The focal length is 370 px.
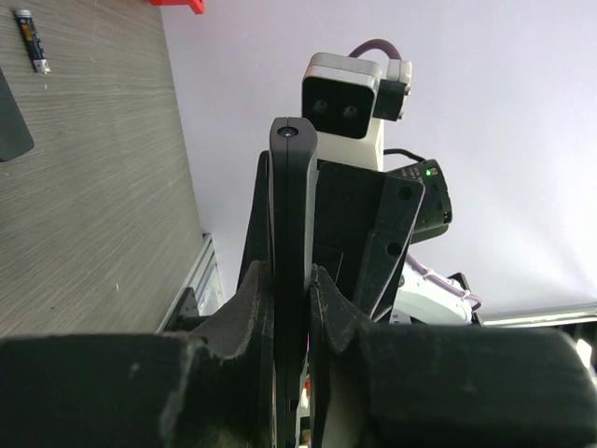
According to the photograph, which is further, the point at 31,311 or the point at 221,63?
the point at 221,63

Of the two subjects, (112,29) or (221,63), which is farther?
(221,63)

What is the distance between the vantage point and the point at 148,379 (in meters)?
0.031

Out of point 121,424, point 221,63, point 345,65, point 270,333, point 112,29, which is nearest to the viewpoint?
point 121,424

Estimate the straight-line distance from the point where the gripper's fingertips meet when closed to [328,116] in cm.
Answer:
11.0

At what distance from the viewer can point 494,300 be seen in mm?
870

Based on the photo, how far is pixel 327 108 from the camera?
0.700 feet

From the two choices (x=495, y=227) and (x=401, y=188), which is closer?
(x=401, y=188)

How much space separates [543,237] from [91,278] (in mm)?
888

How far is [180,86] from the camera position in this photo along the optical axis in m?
0.663

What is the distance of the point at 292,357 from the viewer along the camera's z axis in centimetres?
11.8

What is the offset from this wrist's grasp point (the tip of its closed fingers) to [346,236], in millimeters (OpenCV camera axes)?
(31, -12, 68)

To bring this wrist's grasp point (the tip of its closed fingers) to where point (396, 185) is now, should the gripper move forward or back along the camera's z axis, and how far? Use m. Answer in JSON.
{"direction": "forward", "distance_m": 0.053}

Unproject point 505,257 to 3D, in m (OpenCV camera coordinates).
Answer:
(0.472, 0.071, 0.833)

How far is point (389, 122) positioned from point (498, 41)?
24.6cm

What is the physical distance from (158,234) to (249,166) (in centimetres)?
28.0

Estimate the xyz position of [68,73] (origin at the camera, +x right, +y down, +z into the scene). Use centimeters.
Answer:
(-20.5, -13.6, 32.2)

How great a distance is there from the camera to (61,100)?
1.008ft

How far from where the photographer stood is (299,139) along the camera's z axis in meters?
0.096

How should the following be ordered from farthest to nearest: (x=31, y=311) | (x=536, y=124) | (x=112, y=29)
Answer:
(x=536, y=124) > (x=112, y=29) > (x=31, y=311)

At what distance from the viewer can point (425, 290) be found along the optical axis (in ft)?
1.330

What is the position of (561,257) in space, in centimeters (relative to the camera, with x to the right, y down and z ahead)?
(60.7, 7.2, 84.0)

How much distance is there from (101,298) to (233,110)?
0.453 meters

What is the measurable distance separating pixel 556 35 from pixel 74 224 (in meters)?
0.847

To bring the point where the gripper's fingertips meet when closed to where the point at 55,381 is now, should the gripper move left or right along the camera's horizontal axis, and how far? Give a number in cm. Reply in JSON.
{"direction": "left", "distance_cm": 1.8}

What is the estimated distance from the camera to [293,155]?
3.59 inches

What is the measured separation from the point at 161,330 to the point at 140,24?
42.0 cm
